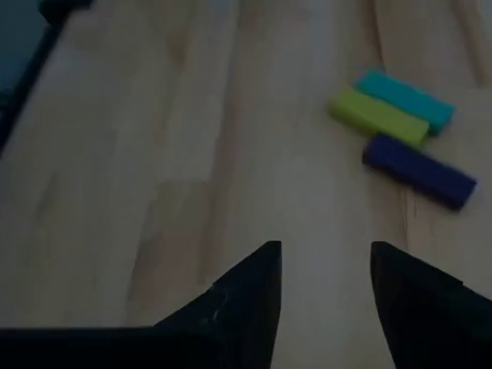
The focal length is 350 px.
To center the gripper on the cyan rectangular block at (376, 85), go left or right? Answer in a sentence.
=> For alignment with the cyan rectangular block at (376, 85), the direction of travel is right.
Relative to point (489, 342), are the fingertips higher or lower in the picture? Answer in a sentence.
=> The fingertips are higher in the picture.
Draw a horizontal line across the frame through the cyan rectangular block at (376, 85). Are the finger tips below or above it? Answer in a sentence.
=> The finger tips appear below the cyan rectangular block at (376, 85) in the frame.
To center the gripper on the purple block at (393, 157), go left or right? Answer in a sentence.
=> For alignment with the purple block at (393, 157), the direction of travel is right.
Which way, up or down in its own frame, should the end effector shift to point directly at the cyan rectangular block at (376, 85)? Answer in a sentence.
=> In the gripper's own frame, pointing straight at the cyan rectangular block at (376, 85) requires the gripper to move up.
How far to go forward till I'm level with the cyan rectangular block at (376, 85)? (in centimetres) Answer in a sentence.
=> The approach-axis offset between the TCP and the cyan rectangular block at (376, 85) is 19.6 cm.
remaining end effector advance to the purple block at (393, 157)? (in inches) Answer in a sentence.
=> Projected onto the approach axis, the distance from the fingertips to the purple block at (393, 157) comes to 5.7 in.
